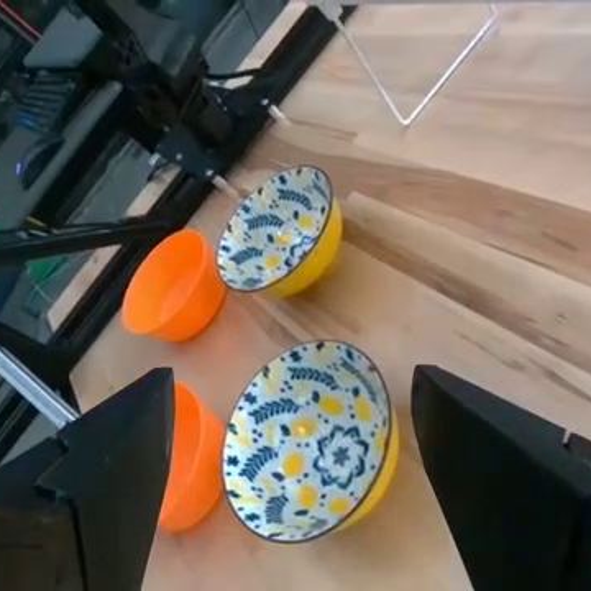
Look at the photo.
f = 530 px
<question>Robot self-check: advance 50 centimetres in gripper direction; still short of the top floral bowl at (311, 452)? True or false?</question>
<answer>False</answer>
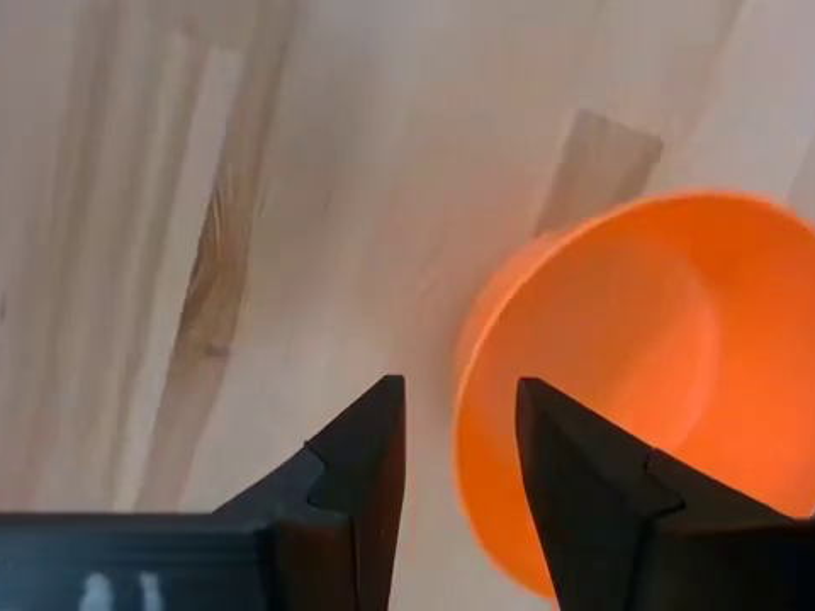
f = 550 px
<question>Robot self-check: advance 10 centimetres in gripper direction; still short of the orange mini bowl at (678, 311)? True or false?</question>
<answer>False</answer>
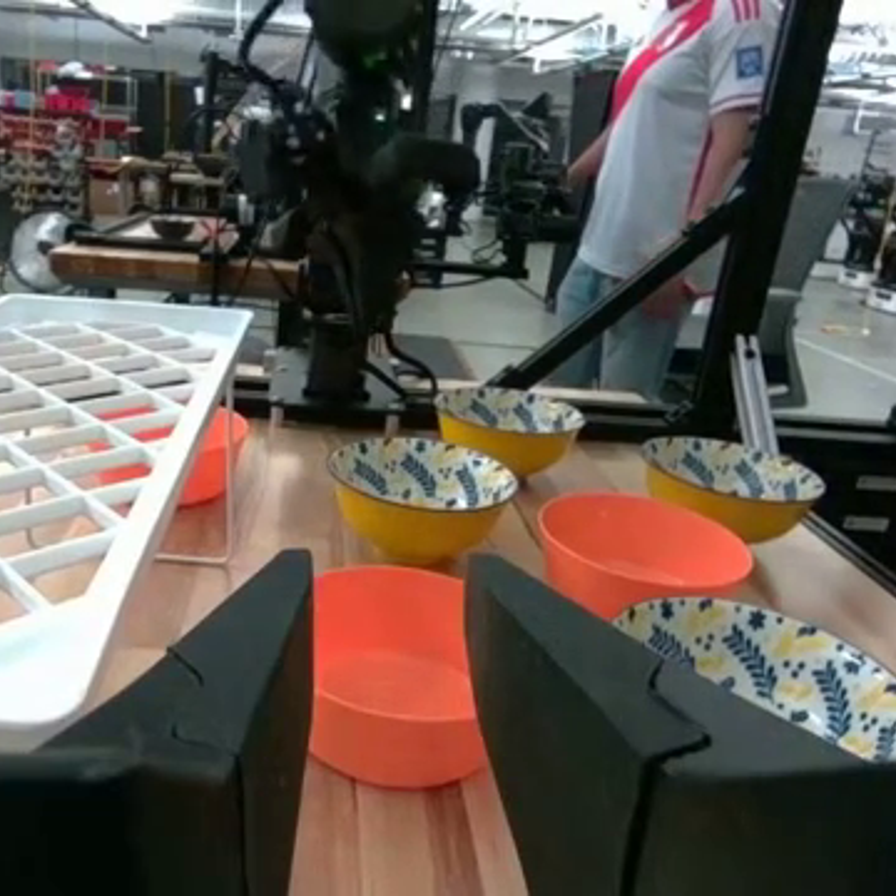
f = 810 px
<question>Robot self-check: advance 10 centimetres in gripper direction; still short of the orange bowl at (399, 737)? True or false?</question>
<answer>True</answer>
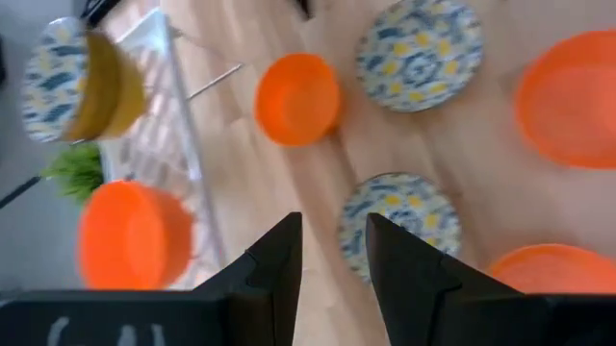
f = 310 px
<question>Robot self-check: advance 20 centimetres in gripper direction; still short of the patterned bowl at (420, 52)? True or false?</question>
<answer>True</answer>
